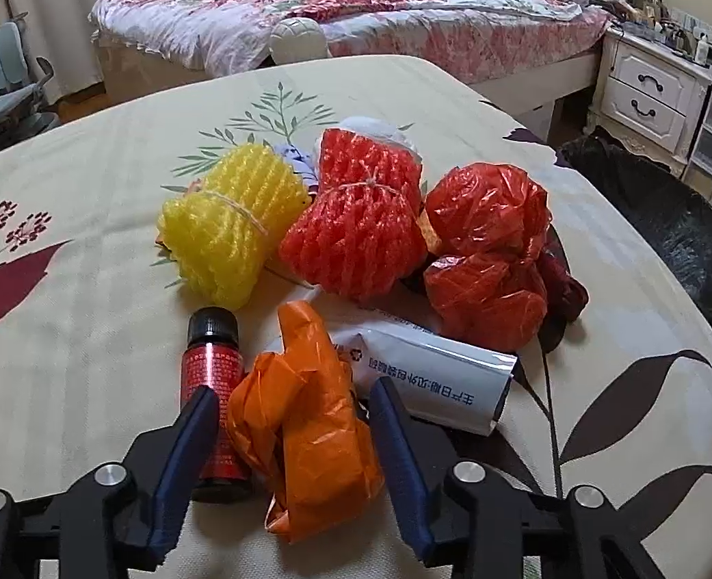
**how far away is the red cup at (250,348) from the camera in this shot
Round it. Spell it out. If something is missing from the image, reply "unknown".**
unknown

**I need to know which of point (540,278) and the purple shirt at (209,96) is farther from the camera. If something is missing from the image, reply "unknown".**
unknown

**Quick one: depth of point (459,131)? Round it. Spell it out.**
thirty centimetres

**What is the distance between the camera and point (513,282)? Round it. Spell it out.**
fifteen centimetres

